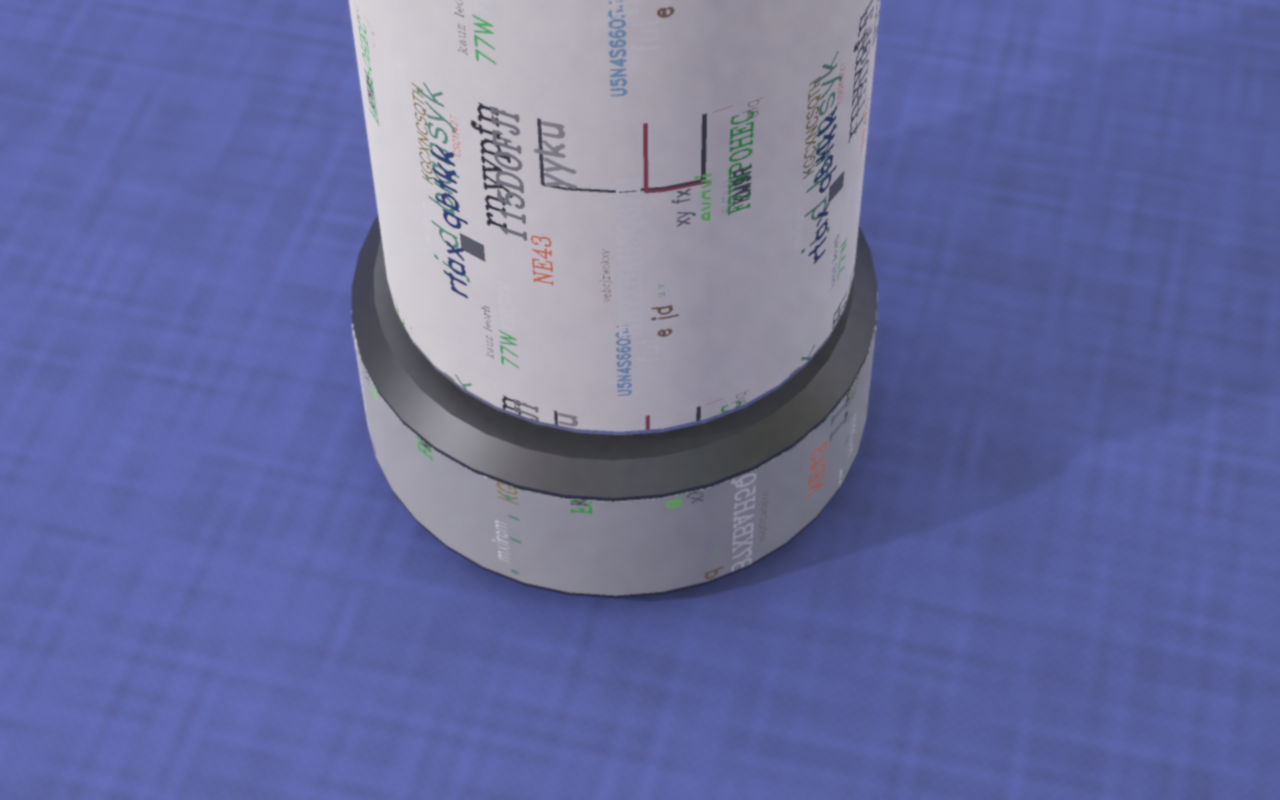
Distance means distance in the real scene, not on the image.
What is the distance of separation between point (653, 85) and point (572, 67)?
1.1cm

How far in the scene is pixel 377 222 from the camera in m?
0.384

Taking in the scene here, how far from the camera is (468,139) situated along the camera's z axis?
306 mm

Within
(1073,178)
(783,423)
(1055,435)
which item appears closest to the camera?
(783,423)

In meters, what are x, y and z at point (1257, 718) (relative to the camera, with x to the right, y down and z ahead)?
(0.096, 0.049, 0.361)

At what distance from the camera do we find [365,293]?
373 millimetres

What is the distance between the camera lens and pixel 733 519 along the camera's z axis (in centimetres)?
36.2

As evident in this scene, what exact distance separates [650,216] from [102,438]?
131mm

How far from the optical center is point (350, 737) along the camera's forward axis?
360 mm

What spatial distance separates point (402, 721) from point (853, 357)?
0.090 m

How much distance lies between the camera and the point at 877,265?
0.421 metres

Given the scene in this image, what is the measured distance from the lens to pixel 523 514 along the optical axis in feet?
1.172

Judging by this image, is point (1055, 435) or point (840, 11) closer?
point (840, 11)

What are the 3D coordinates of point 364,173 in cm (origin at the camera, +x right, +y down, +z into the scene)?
(-5.2, -4.2, 43.6)

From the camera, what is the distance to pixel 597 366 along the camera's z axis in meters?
0.335

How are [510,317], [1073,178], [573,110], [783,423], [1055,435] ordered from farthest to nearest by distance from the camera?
[1073,178] > [1055,435] > [783,423] > [510,317] > [573,110]

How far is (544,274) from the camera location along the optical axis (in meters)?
0.321

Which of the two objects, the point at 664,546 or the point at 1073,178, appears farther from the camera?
the point at 1073,178

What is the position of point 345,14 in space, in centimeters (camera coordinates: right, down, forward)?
(-5.9, -7.7, 46.3)

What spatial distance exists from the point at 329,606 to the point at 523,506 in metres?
0.042

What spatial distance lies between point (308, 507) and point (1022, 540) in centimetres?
11.8

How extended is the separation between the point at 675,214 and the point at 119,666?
0.124 m

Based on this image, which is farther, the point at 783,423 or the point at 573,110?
the point at 783,423
